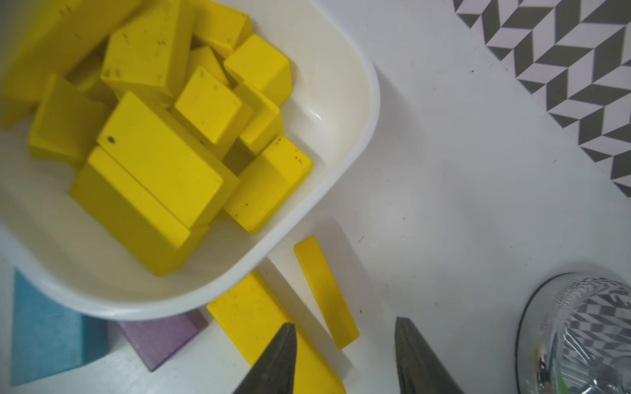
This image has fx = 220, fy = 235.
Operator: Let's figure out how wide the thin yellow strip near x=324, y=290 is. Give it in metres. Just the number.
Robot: 0.016
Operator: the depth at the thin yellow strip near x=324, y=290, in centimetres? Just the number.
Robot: 13.9
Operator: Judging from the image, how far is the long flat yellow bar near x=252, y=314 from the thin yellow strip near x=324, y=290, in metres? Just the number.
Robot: 0.046
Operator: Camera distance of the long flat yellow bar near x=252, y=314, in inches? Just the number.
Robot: 5.2
